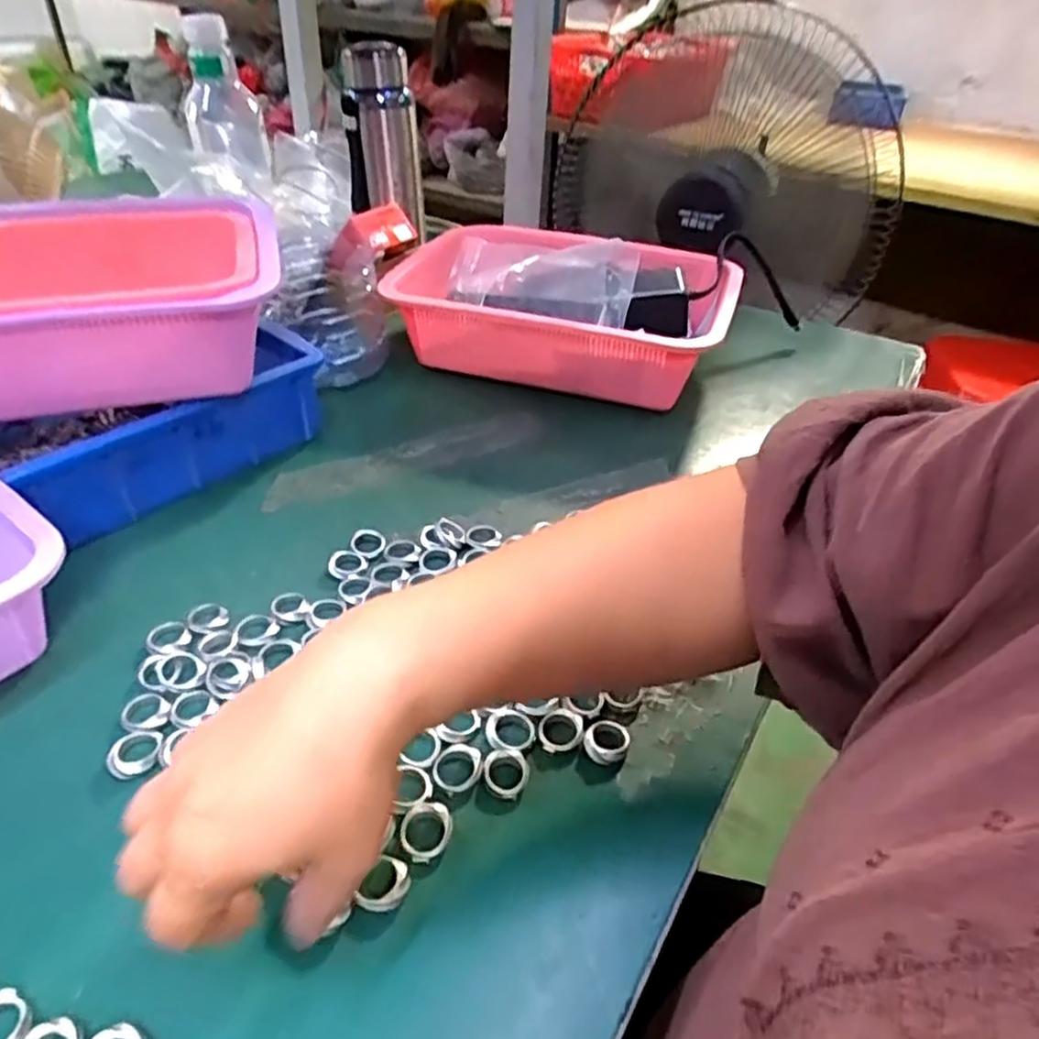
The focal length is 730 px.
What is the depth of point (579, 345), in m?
0.630
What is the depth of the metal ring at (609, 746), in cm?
36.3
